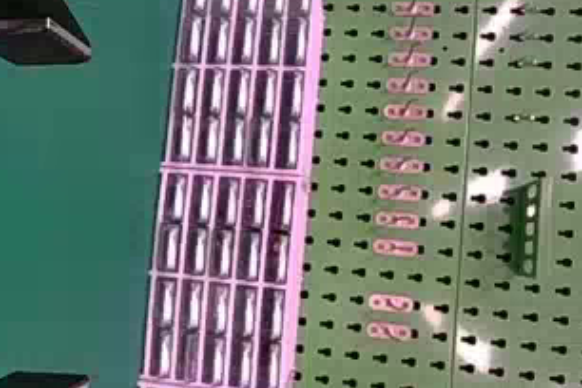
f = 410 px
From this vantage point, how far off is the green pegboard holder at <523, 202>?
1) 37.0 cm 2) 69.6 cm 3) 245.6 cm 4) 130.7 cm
2
